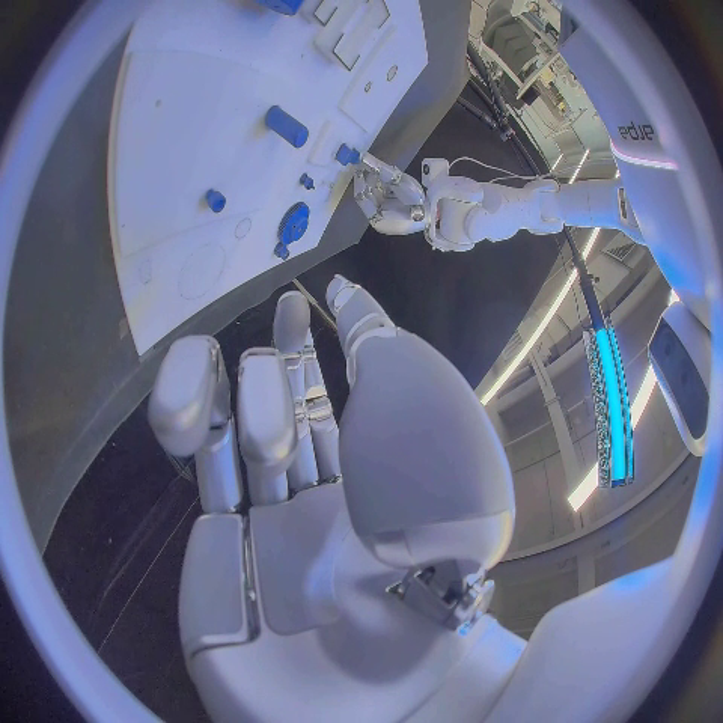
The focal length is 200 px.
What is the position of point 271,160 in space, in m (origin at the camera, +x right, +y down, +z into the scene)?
(-0.081, -0.157, 0.151)

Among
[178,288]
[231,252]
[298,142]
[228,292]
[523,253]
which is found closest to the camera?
[298,142]

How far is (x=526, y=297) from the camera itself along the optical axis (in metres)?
0.986

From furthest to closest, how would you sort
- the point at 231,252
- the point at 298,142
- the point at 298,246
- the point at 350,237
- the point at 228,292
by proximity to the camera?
1. the point at 350,237
2. the point at 298,246
3. the point at 228,292
4. the point at 231,252
5. the point at 298,142

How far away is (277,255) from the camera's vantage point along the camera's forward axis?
30.0 cm

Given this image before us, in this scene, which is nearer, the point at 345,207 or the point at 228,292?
the point at 228,292

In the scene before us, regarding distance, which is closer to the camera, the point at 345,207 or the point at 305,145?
the point at 305,145

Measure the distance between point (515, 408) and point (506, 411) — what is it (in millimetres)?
136

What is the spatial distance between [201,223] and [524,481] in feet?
10.239

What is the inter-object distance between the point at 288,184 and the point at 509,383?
10.086 feet

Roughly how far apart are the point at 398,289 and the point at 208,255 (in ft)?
3.329

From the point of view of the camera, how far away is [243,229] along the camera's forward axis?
200 mm

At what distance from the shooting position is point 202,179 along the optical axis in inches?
3.97

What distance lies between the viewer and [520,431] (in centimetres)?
213.0

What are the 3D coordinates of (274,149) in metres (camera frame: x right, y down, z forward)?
(-0.075, -0.159, 0.142)

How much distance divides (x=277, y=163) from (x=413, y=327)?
106.2 centimetres

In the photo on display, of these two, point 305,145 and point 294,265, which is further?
point 294,265

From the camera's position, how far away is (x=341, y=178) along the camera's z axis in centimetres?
31.1

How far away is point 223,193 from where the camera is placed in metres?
0.128

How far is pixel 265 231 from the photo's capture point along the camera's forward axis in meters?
0.242

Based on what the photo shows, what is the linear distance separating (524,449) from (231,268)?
314.4 centimetres

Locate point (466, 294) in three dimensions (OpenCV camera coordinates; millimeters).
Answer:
(638, -309, 1046)

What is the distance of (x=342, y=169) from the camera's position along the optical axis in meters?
0.284
